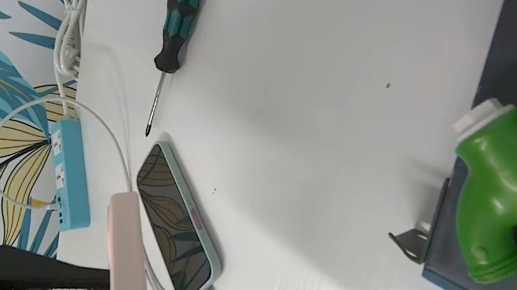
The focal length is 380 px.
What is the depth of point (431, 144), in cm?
21.6
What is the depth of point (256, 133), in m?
0.32
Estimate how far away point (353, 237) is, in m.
0.25
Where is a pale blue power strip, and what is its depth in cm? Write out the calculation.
Location: (73, 176)
Opposite edges: (64, 120), (75, 228)
Span in pixels = √((75 − 64)² + (228 − 120)²) = 109 px
Real span ≈ 15.7 cm
Depth = focal length × real span ÷ span in pixels = 380 × 15.7 ÷ 109 = 54.7 cm
